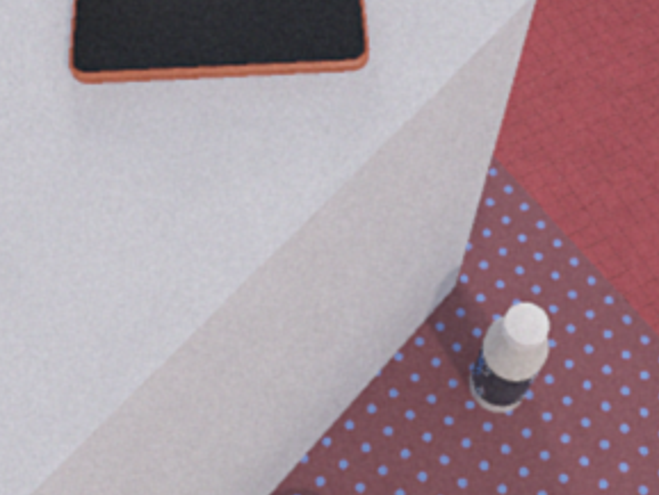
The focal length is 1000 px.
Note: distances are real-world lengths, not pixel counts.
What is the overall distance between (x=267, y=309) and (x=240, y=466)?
195 mm

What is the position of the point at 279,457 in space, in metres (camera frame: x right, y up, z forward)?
(-0.035, -0.147, 0.722)

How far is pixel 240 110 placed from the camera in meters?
0.472

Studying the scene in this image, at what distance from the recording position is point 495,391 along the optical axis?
762mm

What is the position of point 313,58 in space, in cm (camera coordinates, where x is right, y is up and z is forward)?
(-0.7, 9.0, 47.5)

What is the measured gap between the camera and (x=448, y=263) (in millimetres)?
766

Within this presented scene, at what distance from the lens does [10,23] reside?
19.41 inches

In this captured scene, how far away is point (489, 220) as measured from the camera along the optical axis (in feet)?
2.879

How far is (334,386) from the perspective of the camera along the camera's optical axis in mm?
718

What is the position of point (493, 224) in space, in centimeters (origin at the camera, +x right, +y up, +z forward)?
(14.4, 2.0, 87.6)

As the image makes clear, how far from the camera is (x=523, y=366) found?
71.3 centimetres

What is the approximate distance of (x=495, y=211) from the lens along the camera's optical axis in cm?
88.1

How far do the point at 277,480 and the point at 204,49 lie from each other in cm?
39.6

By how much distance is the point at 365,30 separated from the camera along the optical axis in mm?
482
